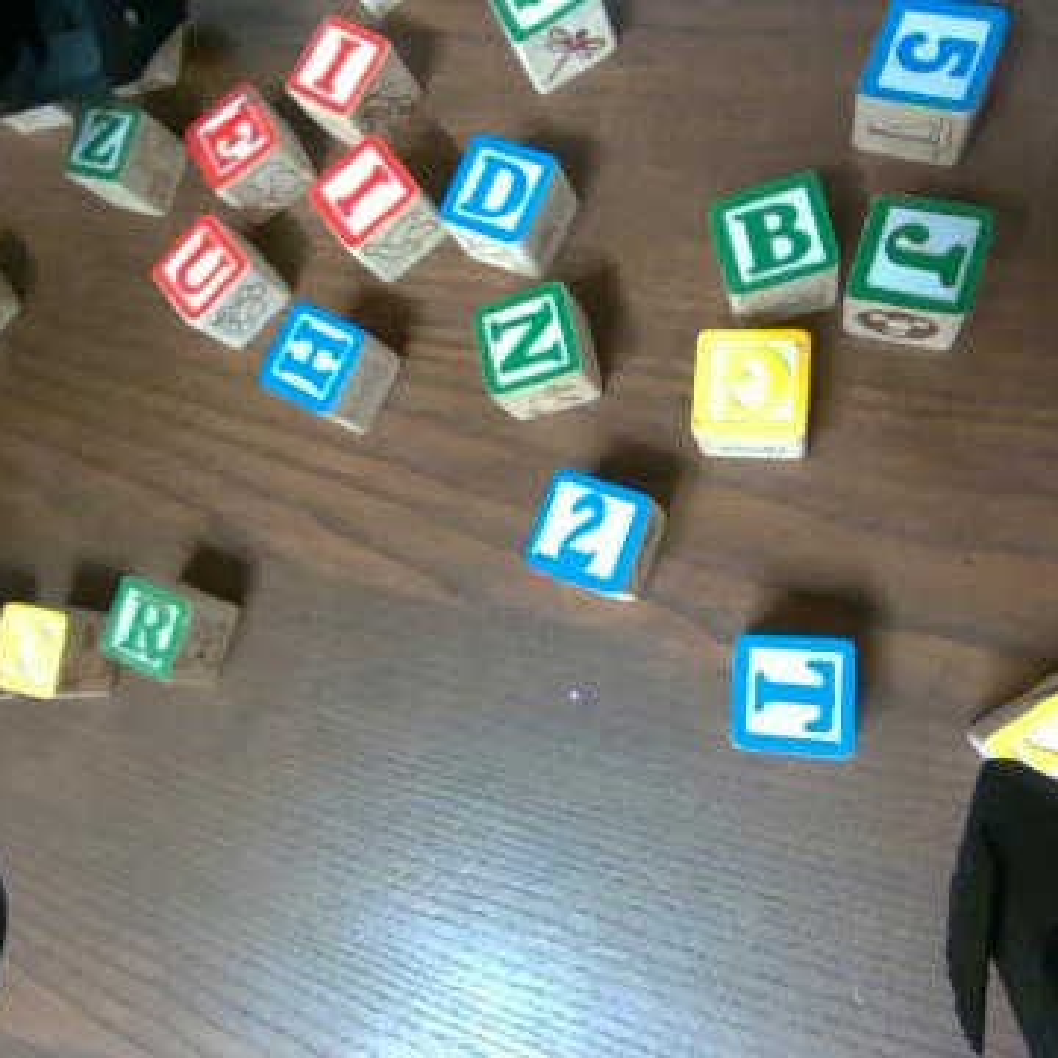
**Question:** What's the minimum gripper opening that fits around the blue-edged cube at (794, 671) in inches? Return JSON.
**Answer:** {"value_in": 1.2}

**Question:** Before I pick it up, is the yellow cube at (756, 362) wider than 2.6 inches? Return JSON.
**Answer:** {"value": false}

**Question:** How wide is the blue-faced cube at (330, 368), for grasping purposes in inches? Return JSON.
**Answer:** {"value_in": 1.6}

